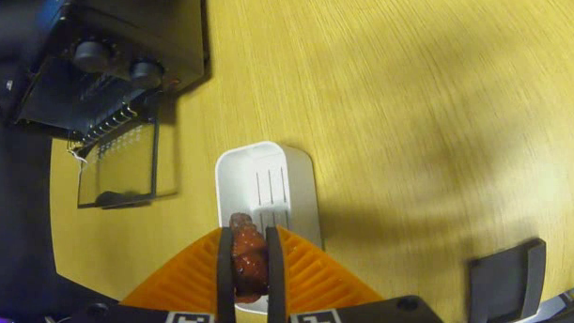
**What's the distance to point (300,213) from the camera position?**
Approximately 0.24 m

**Can you tell me which is farther away, point (387,177) or point (23,223)?**
Point (23,223)

**Point (467,146): less than 0.1 m from camera? True or false?**
False

**How far from point (23,223) is point (467,146)?**
Approximately 1.32 m

**From where this photo was taken, how far away is point (414,2)?**
Approximately 0.22 m

